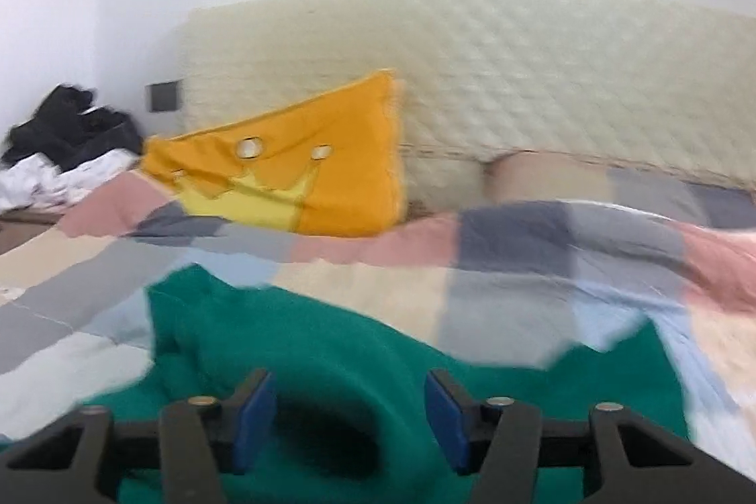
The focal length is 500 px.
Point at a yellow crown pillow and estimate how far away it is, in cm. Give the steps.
Position in the image: (316, 165)
Opposite edges: (185, 208), (397, 146)
Size in the image = sqrt((397 - 185)**2 + (208 - 146)**2) = 221 px
Actual size ~ 42.6 cm
Distance from the camera = focal length * actual size / size in the image = 500 * 42.6 / 221 = 96.4 cm
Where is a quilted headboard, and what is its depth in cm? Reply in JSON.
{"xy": [708, 95], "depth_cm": 77.8}
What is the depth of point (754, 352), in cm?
45.6
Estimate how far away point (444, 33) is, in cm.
95.4
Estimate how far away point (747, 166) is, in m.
0.77
